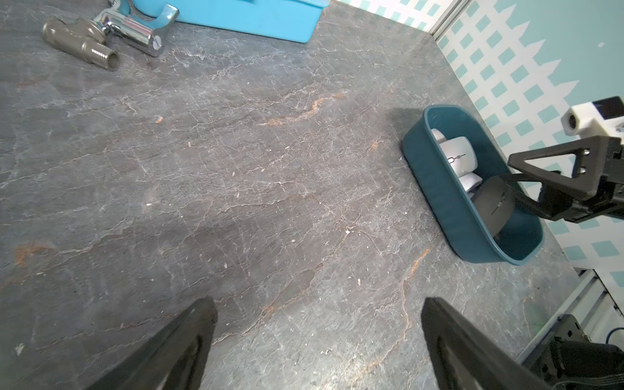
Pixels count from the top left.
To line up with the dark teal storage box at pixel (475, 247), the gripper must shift right.
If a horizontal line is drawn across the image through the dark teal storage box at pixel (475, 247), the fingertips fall below it.
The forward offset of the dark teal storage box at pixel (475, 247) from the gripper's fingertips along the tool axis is 17 cm.
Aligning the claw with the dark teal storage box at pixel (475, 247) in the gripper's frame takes 22 cm to the right and 11 cm down.
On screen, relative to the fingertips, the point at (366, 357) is lower.
